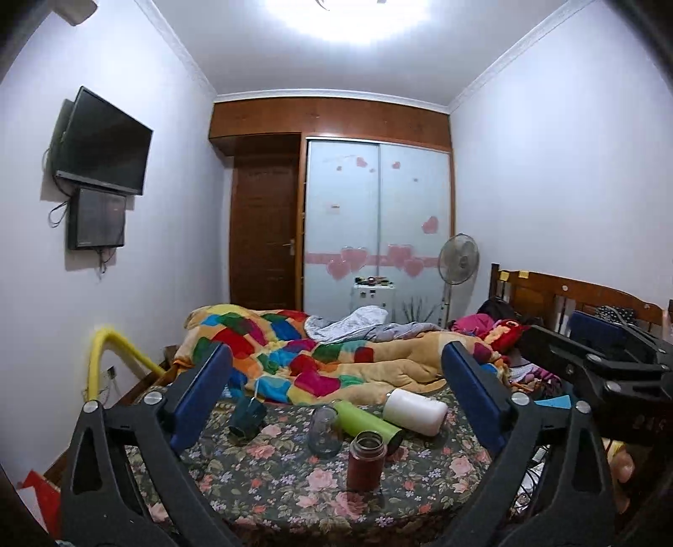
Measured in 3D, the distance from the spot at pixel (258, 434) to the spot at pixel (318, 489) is 0.2 meters.
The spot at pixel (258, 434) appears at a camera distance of 0.5 meters.
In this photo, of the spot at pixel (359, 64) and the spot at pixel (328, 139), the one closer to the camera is the spot at pixel (359, 64).
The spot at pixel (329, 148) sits 2.3 meters from the camera.
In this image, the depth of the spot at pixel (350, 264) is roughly 2.5 meters.
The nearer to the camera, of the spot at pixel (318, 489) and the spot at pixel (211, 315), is the spot at pixel (318, 489).
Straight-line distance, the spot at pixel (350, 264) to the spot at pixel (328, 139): 1.2 meters.
